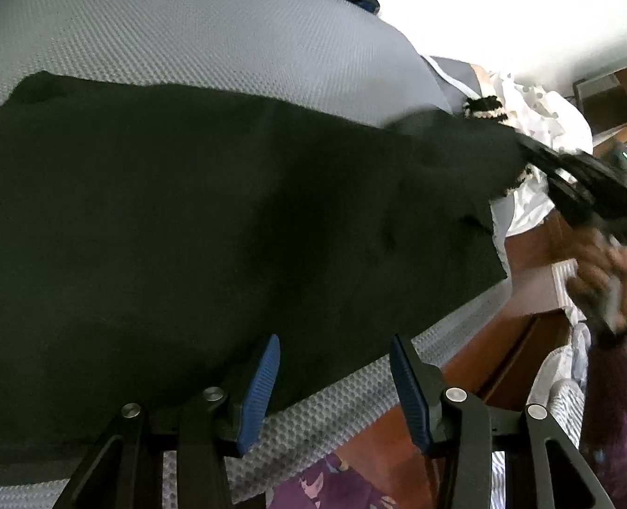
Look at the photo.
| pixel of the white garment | 546,112 |
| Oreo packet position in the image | Not in view. |
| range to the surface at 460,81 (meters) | 0.63 |
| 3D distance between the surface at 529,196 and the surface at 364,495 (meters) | 0.95 |
